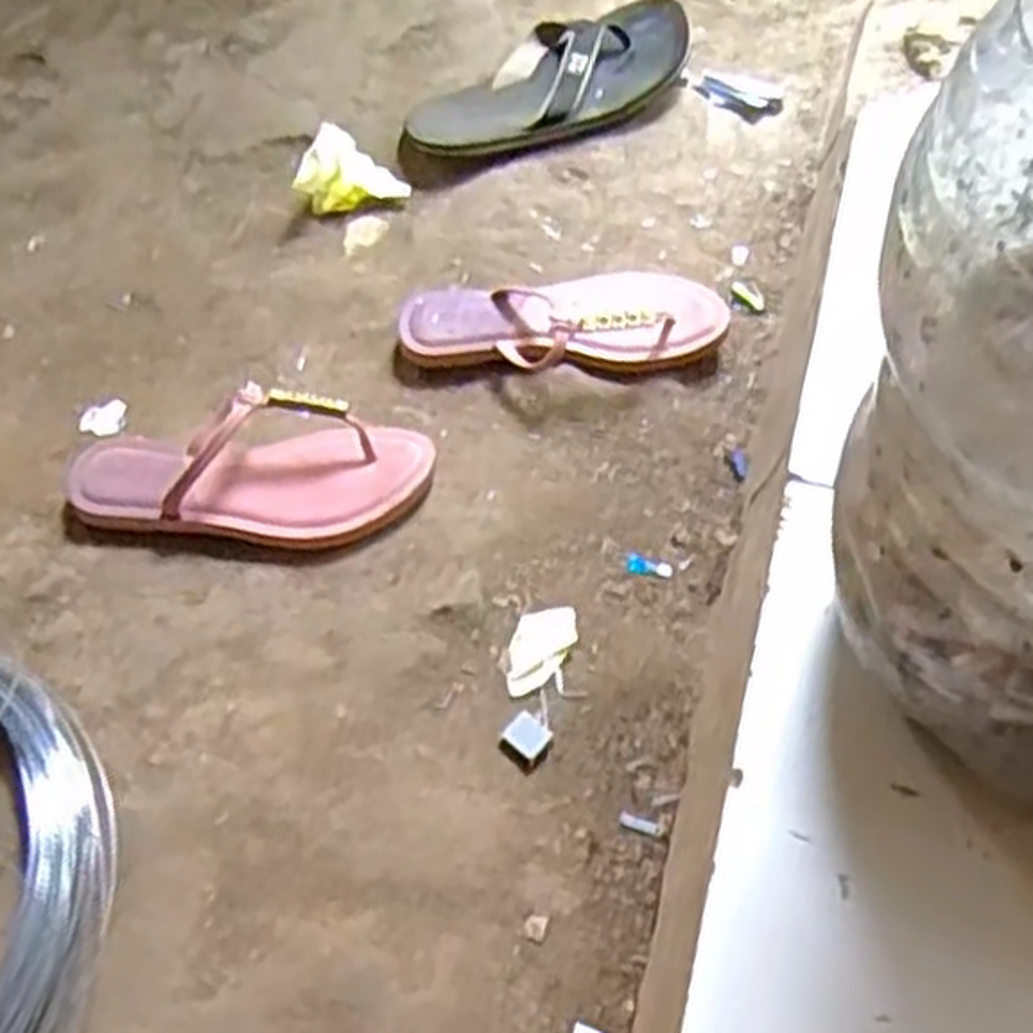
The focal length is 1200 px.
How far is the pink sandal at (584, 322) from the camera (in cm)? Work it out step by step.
Edges: (398, 322), (731, 322)
Actual span ~ 23.3 cm
Span in the image = 731 - 398 = 333 px
Distance = focal length * actual span / span in the image = 1200 * 23.3 / 333 = 84.0 cm
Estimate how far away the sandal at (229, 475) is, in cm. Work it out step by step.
Edges: (82, 452), (427, 489)
Actual span ~ 21.8 cm
Span in the image = sqrt((427 - 82)**2 + (489 - 452)**2) = 347 px
Distance = focal length * actual span / span in the image = 1200 * 21.8 / 347 = 75.4 cm
